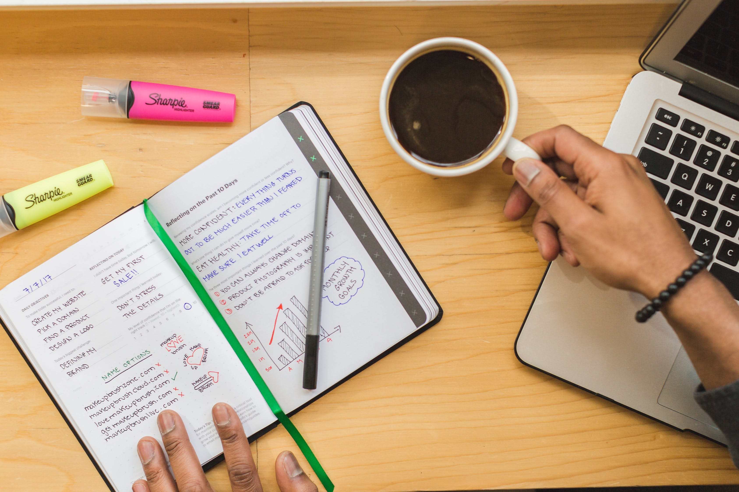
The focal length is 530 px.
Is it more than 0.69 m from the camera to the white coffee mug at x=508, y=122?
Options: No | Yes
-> No
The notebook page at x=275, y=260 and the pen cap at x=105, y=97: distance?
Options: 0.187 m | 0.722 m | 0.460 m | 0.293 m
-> 0.187 m
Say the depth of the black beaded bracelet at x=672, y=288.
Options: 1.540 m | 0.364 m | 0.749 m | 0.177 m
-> 0.364 m
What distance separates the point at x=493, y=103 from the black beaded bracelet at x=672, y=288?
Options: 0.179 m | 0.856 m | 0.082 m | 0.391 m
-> 0.179 m
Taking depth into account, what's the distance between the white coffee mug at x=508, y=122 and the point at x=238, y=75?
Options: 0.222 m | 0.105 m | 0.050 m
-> 0.222 m
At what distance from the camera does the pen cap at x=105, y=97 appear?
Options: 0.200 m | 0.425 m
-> 0.425 m
